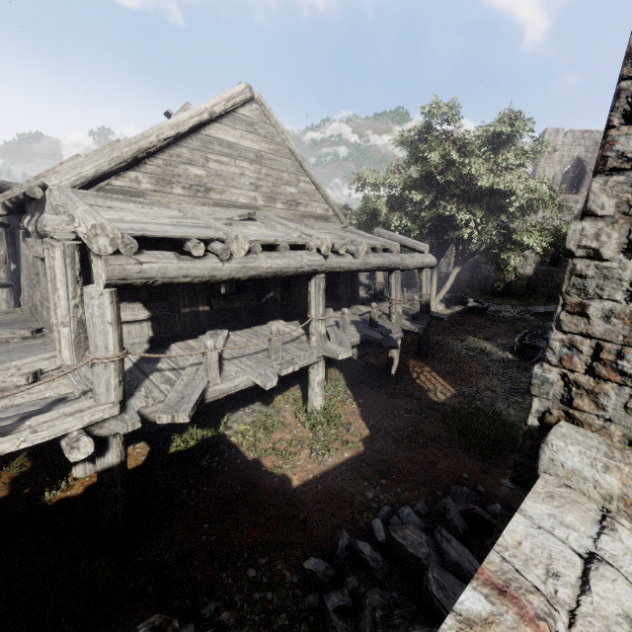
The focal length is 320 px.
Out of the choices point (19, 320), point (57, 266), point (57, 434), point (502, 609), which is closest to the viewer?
point (502, 609)

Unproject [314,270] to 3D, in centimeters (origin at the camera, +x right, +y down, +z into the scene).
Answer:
(-3, -107, 734)

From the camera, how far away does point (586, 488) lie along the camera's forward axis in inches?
94.7

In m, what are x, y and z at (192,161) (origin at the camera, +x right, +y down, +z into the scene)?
(-2.90, -3.62, 7.40)

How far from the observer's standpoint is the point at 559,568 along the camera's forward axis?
1817 mm

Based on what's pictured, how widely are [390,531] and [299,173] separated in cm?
922

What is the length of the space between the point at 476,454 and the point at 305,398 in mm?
4690

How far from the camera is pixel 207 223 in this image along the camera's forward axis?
6348mm

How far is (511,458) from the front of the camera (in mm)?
7207

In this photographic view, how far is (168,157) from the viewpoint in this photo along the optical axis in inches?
277

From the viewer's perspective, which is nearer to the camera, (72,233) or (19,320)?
(72,233)

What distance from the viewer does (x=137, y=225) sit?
204 inches

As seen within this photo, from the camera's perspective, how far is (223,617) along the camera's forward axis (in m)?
4.03

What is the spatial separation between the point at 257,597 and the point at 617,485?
4.41m

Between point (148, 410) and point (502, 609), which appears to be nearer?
point (502, 609)

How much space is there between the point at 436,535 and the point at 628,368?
11.6 ft

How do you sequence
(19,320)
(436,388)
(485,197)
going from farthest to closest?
(485,197), (436,388), (19,320)

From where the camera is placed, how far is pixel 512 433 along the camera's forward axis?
7570 mm

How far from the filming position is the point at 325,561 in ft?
15.0

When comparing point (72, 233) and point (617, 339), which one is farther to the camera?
point (72, 233)

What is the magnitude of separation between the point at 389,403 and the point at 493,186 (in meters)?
11.5

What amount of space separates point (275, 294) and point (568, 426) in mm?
7282

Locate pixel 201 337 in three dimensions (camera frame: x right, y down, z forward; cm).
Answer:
(-276, 51, 764)
